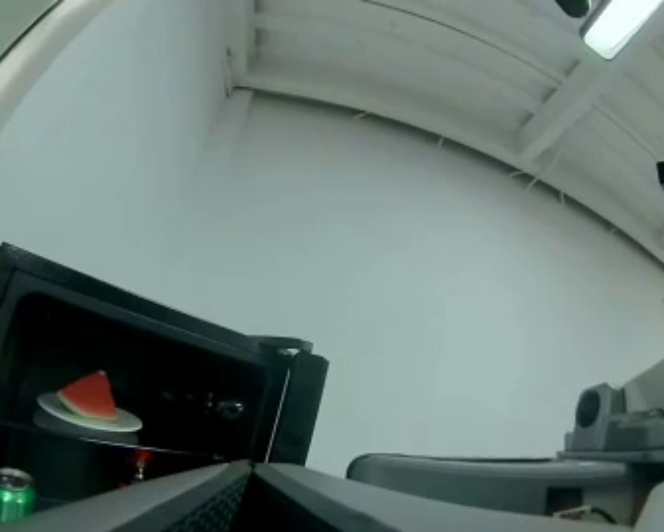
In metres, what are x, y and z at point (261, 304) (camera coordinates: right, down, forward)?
(-0.326, 0.176, 1.350)

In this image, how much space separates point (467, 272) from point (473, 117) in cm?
109.7

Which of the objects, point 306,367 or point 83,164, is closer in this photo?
point 306,367

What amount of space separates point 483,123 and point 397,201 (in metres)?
0.969

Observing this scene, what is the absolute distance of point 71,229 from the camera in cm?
61.9

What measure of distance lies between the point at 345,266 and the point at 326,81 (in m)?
1.220

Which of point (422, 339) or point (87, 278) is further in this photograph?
point (422, 339)

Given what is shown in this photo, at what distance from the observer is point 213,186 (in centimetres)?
149.6

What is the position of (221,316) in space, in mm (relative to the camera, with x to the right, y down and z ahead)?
(-499, 224, 1277)

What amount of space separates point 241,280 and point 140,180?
63.5cm

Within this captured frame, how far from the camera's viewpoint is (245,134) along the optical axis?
5.532 feet

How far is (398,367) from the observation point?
1.425m

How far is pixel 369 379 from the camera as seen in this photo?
1.365 metres

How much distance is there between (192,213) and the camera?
4.618 feet

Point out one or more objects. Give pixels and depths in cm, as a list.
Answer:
- plate (117, 420): 29.1 cm

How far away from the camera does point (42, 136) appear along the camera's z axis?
0.458 meters

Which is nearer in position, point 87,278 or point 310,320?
point 87,278

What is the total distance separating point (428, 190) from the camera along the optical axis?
186.8 cm
